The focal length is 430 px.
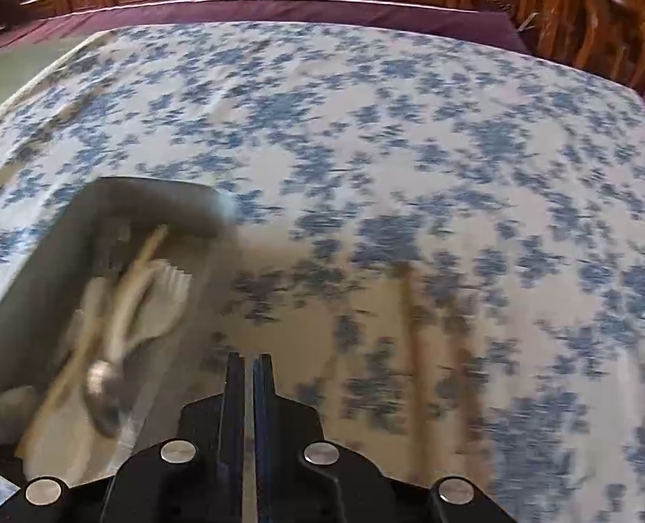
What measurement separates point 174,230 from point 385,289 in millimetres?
156

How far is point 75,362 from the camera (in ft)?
0.720

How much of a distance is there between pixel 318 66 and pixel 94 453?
48.4cm

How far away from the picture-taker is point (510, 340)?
0.260 m

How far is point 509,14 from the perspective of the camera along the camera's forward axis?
3.360ft

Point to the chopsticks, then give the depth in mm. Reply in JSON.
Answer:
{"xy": [413, 342], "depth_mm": 259}

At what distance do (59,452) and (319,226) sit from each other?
23.1cm

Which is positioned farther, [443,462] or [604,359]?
[604,359]

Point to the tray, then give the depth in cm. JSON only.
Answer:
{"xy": [21, 322], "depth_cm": 21.8}

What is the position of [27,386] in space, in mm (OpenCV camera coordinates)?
(-183, 81, 217)

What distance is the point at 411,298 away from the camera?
0.918 ft

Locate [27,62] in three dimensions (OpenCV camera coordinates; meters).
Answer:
(-0.533, -0.383, 0.599)

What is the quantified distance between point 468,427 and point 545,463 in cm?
5.6

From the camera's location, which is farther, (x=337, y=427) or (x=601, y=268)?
(x=601, y=268)

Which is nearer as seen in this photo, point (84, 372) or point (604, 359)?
point (84, 372)

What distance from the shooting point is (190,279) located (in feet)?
0.844

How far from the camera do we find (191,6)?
3.515 ft

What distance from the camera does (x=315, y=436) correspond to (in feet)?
0.295

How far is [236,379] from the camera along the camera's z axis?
0.352ft
